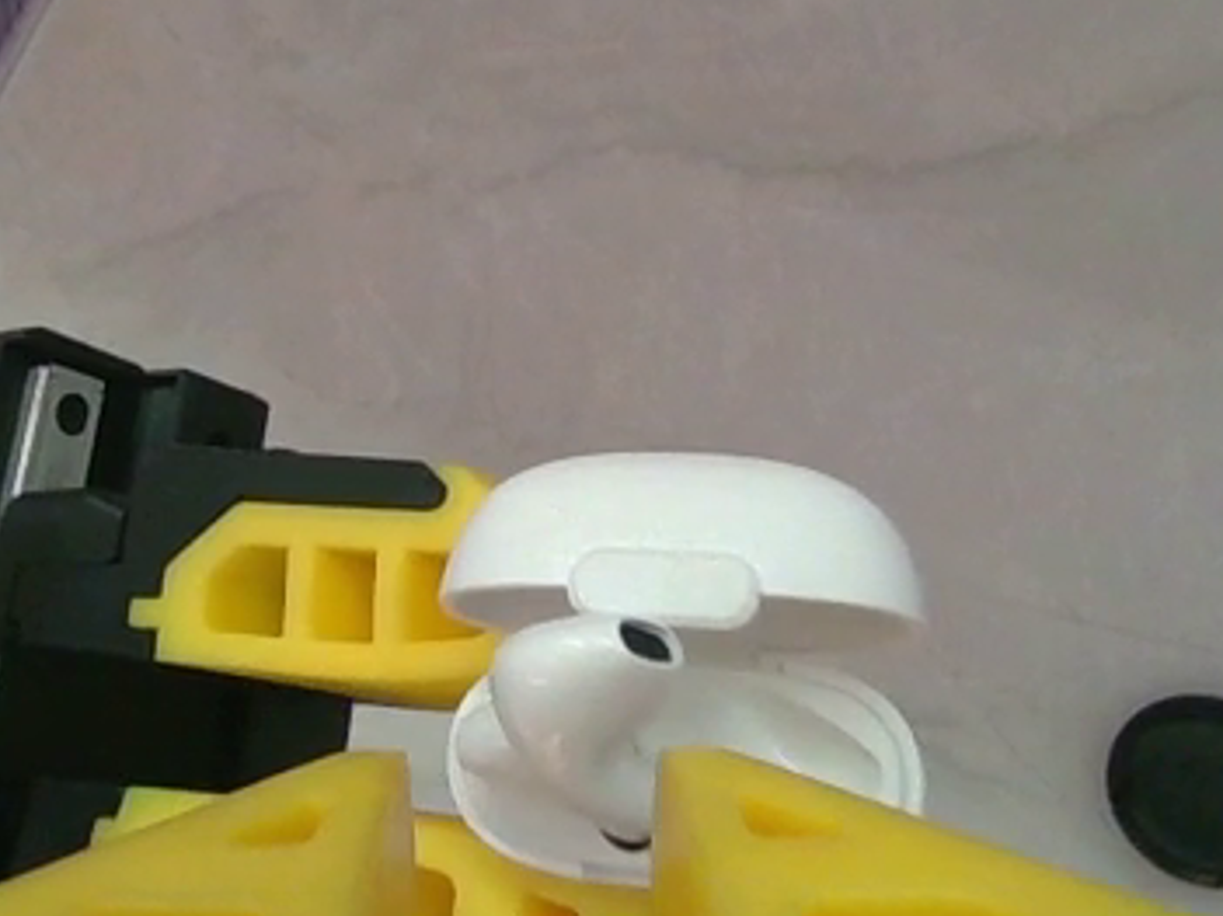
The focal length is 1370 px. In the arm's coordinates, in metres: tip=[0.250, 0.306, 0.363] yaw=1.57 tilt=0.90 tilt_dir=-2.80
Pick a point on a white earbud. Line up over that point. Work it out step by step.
White earbud: pixel (580, 684)
Where the gripper would land: (1007, 833)
Offset right in the picture ≈ -0.005 m
Offset up in the picture ≈ 0.011 m
Picture right, in the arm's axes = (cos(yaw), sin(yaw)) = (cos(1.57), sin(1.57)) = (0.001, 1.000)
Picture up, in the arm's axes = (-sin(yaw), cos(yaw)) = (-1.000, 0.001)
Move = offset right × picture right + offset up × picture up = -0.005 × (0.001, 1.000) + 0.011 × (-1.000, 0.001) = (-0.011, -0.005) m
New position = tip + move = (0.250, 0.306) + (-0.011, -0.005) = (0.239, 0.301) m
Length of the move = √((-0.011)² + (-0.005)²) = 0.012 m
Already lined up (within 0.02 m)? 0.012 < 0.02, so yes
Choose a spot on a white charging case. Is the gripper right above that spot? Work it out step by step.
White charging case: pixel (775, 569)
Where the gripper would land: (1007, 833)
Offset right in the picture ≈ 0.012 m, after correcting for the viewing angle (in raw pixels, the point is left of the landing spot)
Offset up in the picture ≈ 0.021 m
Picture right, in the arm's axes = (cos(yaw), sin(yaw)) = (cos(1.57), sin(1.57)) = (0.001, 1.000)
Picture up, in the arm's axes = (-sin(yaw), cos(yaw)) = (-1.000, 0.001)
Move = offset right × picture right + offset up × picture up = 0.012 × (0.001, 1.000) + 0.021 × (-1.000, 0.001) = (-0.021, 0.012) m
New position = tip + move = (0.250, 0.306) + (-0.021, 0.012) = (0.229, 0.318) m
Length of the move = √((-0.021)² + 0.012²) = 0.024 m
Lined up (within 0.02 m)? 0.024 ≥ 0.02, so no
